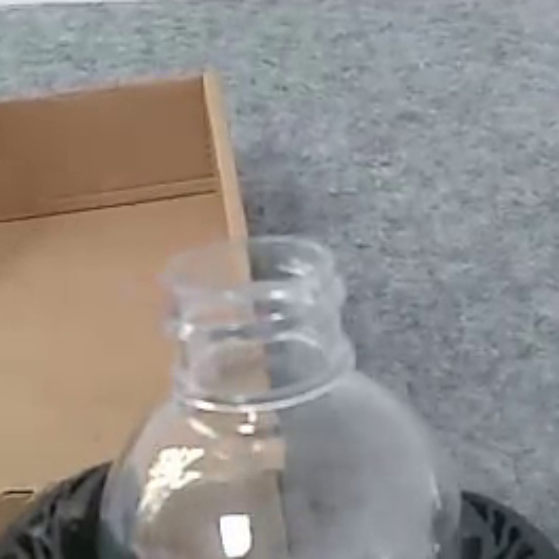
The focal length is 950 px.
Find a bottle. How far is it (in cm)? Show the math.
Location: (284, 513)
Edge pixels: (102, 526), (456, 526)
Span in pixels = 456 − 102 = 354 px
Physical span ≈ 4.2 cm
Depth = focal length × physical span / span in pixels = 950 × 4.2 / 354 = 11.3 cm
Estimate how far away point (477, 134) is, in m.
0.378
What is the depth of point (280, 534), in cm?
11.0
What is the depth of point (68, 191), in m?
0.344
